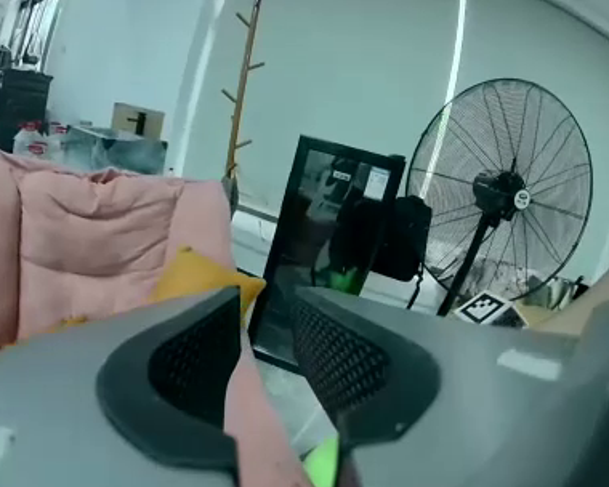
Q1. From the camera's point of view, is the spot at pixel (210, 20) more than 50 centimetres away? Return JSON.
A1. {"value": true}

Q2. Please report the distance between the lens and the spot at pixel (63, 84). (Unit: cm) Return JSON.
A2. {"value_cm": 138}

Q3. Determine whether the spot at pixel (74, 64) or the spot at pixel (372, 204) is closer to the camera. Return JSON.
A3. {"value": "spot at pixel (372, 204)"}

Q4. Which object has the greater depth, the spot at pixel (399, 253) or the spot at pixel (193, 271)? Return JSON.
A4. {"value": "spot at pixel (399, 253)"}

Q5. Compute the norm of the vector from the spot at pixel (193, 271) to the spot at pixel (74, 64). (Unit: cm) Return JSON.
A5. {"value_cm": 284}

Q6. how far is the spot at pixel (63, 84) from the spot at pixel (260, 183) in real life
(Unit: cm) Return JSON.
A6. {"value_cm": 249}

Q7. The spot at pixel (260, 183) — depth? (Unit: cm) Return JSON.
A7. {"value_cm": 164}

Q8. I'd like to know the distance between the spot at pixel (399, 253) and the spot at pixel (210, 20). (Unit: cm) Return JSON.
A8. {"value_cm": 211}

